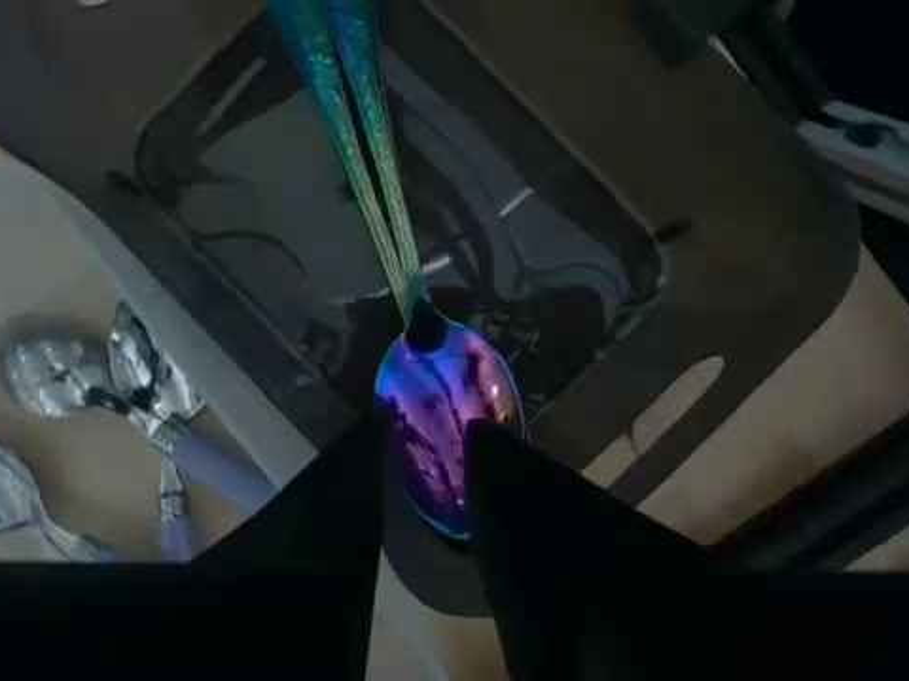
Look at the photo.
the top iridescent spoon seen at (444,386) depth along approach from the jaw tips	5.2 cm
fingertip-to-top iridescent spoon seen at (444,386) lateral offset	Right 0.7 cm
